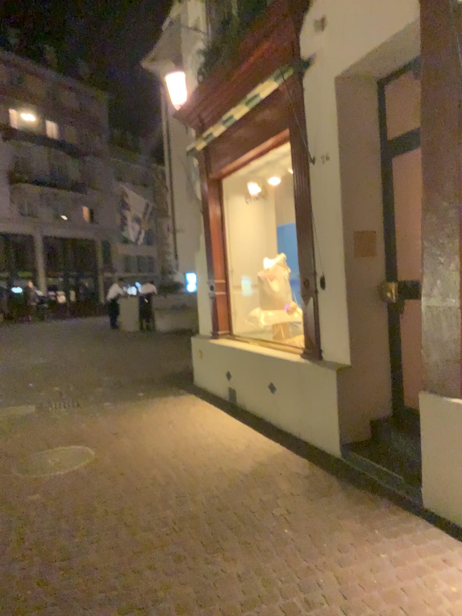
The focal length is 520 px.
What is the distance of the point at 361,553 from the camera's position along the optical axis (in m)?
2.68

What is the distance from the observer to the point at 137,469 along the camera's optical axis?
419 cm

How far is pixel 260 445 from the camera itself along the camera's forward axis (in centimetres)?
452

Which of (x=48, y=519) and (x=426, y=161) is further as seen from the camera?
(x=48, y=519)

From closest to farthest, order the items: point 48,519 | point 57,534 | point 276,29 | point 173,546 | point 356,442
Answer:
1. point 173,546
2. point 57,534
3. point 48,519
4. point 356,442
5. point 276,29

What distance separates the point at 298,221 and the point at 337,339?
112 cm

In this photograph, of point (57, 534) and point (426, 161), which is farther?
point (57, 534)

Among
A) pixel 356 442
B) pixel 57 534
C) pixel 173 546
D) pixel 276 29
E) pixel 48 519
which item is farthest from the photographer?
pixel 276 29

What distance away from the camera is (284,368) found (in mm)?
4824

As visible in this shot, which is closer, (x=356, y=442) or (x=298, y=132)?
(x=356, y=442)

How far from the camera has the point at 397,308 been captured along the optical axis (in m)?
4.05

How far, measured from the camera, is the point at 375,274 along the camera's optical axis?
4.09 meters

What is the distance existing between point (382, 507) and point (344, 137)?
2.64m

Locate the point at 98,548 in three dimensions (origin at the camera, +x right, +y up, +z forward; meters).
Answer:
(-0.77, -1.44, 3.01)

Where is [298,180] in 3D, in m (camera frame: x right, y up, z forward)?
(0.59, 1.04, 4.42)

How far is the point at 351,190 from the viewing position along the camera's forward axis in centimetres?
397

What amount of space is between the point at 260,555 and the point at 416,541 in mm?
835

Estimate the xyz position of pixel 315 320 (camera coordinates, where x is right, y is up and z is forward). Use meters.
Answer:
(0.74, -0.16, 4.47)

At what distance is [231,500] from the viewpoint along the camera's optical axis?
346cm

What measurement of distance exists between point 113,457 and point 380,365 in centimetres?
243

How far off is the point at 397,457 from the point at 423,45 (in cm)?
268

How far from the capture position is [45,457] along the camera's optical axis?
4688mm

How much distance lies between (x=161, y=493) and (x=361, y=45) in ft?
11.2
